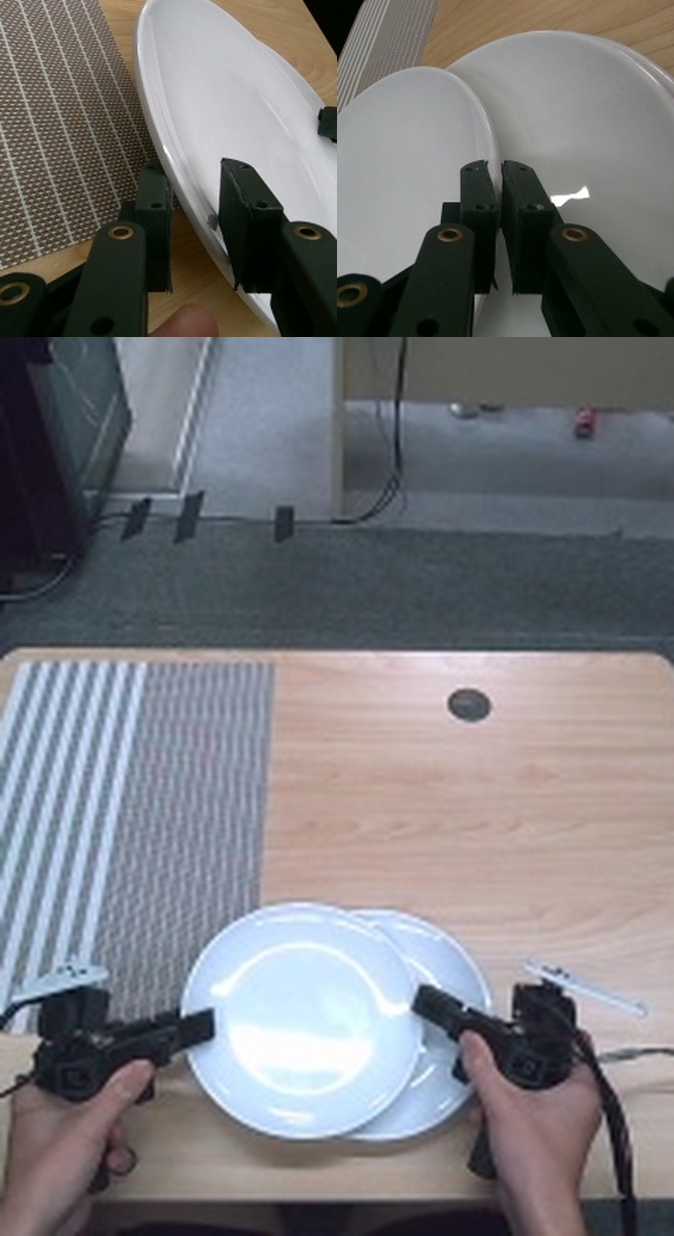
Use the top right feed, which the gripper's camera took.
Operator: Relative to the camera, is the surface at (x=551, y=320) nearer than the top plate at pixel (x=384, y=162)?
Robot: Yes.
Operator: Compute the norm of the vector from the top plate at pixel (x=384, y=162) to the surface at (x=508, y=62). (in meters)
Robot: About 0.096m, straight-line.
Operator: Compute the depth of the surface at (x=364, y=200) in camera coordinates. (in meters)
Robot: The depth is 0.184m.
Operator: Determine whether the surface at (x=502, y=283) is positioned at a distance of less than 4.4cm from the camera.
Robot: No.
